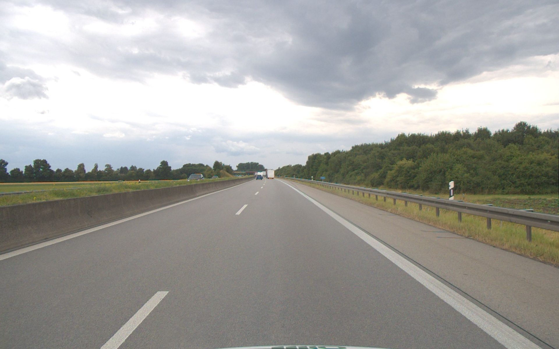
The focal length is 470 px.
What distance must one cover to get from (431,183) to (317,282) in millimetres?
70340

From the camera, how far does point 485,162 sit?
238 feet

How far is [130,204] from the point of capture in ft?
59.2

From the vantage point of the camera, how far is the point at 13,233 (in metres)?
9.94

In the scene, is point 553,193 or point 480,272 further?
point 553,193

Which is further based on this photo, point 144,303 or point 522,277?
point 522,277

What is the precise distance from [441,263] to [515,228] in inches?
213

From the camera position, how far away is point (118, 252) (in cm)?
947

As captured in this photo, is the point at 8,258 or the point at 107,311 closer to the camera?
the point at 107,311

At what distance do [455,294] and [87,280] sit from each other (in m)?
5.16

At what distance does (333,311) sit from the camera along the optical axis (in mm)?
5358

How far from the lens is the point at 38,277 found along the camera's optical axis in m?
7.11

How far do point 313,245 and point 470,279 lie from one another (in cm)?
377

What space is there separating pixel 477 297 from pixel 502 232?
6071 mm

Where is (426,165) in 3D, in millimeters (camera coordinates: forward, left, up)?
(77332, -23457, 939)

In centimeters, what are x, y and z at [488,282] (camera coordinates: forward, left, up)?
(684, -297, -153)

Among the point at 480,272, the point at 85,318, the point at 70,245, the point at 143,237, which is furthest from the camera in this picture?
the point at 143,237

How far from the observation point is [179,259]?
8.66m

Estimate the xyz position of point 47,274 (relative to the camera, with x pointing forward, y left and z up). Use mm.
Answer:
(7417, 3732, -1545)

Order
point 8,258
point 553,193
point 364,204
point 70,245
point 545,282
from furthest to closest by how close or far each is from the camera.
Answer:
point 553,193, point 364,204, point 70,245, point 8,258, point 545,282

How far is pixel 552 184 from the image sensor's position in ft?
211

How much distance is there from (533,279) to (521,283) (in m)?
0.52

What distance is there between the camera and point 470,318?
5068 mm
